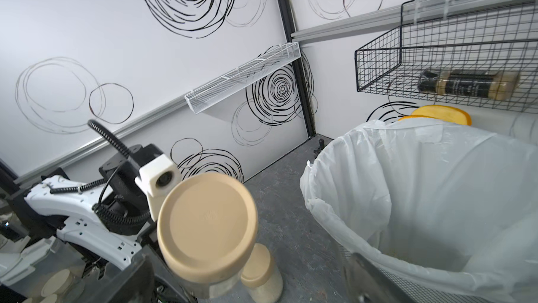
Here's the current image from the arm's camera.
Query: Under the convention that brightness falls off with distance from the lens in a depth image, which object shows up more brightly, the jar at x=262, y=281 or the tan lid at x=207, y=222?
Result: the tan lid
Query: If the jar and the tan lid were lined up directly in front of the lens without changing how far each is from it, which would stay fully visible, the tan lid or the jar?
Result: the tan lid
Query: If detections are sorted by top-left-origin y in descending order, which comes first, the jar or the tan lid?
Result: the jar
